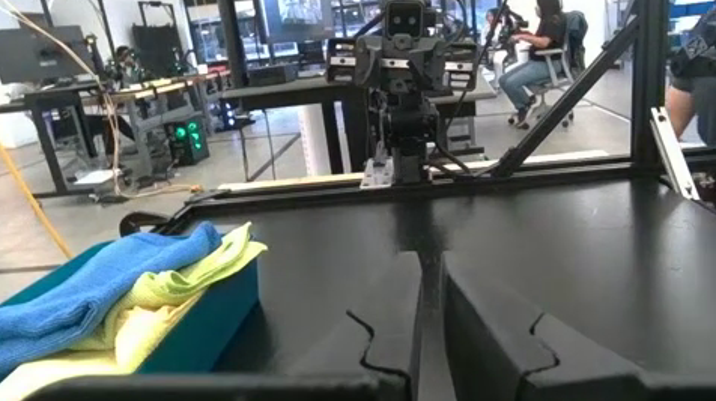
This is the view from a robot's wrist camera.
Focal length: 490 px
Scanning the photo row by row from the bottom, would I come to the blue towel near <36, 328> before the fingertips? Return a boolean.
True.

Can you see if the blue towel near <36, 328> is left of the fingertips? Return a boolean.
true

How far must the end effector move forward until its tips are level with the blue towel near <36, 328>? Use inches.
Around 7.3 inches to go.

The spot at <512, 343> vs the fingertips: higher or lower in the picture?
The spot at <512, 343> is lower in the picture.

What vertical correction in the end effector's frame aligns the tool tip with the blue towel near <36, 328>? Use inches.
It's 5.8 inches down.

